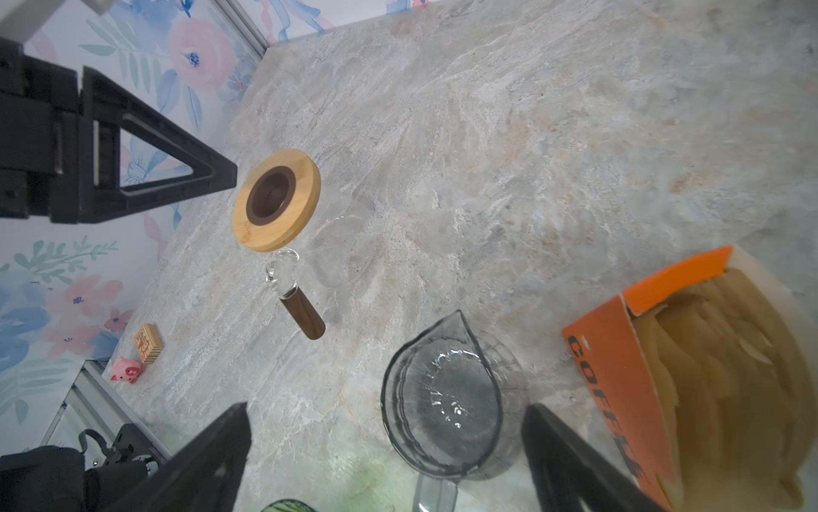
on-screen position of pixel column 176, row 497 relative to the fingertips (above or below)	below
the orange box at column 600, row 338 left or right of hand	right
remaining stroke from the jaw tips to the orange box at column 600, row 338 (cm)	6.8
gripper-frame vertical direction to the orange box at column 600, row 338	down
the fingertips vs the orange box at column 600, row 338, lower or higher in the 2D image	lower
